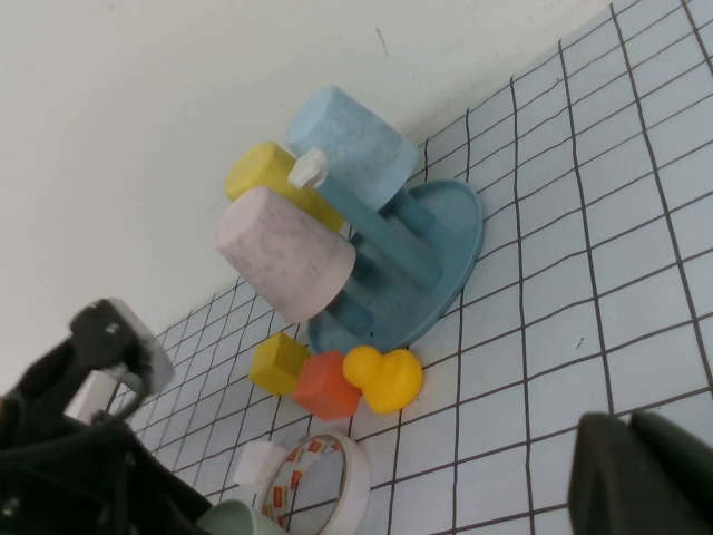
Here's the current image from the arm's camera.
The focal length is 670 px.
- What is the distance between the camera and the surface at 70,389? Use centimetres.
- ~36.0 centimetres
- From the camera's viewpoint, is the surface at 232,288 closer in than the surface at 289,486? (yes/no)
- no
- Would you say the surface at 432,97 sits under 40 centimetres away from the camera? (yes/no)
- no
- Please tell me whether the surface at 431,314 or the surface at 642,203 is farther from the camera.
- the surface at 431,314
